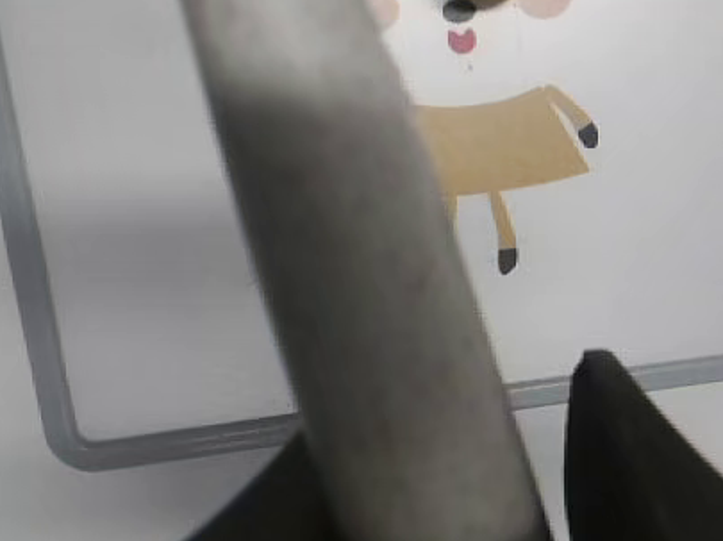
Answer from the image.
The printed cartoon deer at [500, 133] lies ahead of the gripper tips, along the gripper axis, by 11.4cm.
